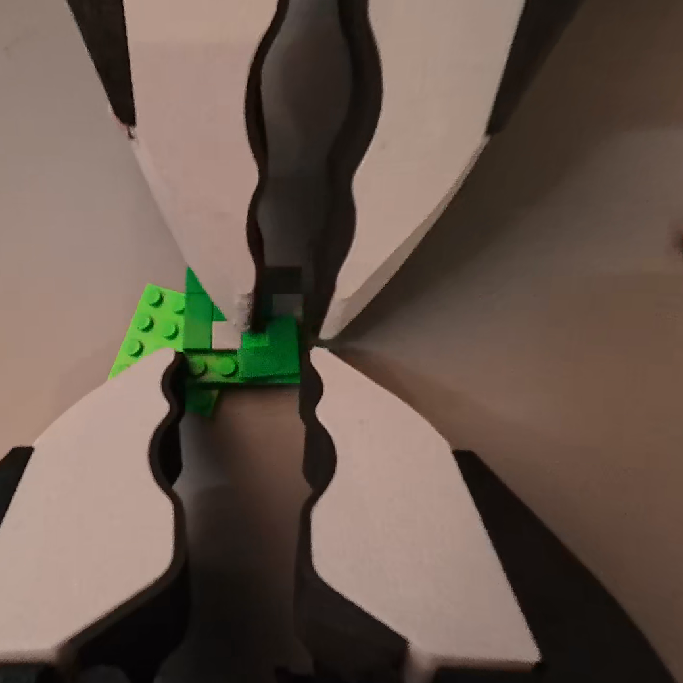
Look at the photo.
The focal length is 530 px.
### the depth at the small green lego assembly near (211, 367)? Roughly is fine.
around 14 cm

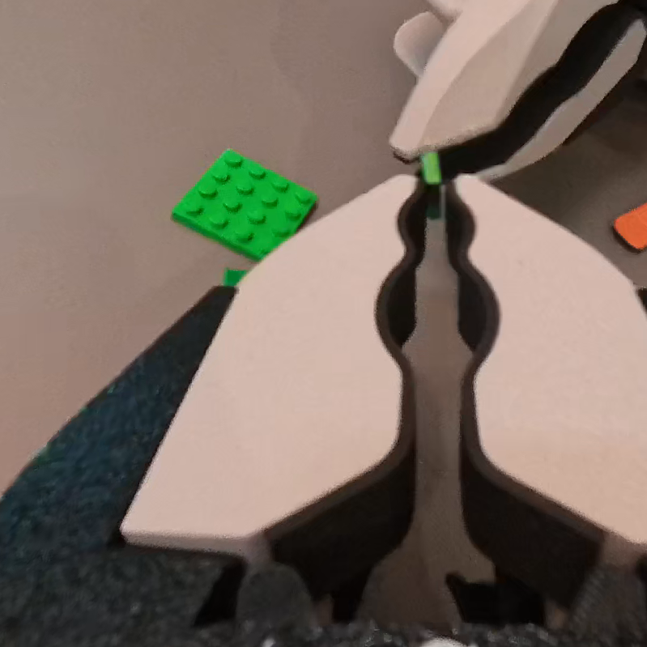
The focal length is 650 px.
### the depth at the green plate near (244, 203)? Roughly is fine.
around 20 cm

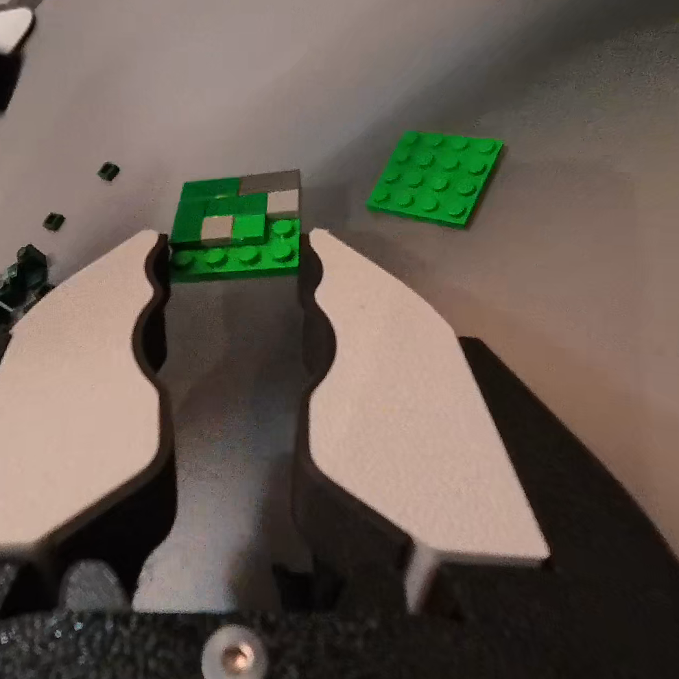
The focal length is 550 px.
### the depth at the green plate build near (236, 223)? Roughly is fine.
around 13 cm

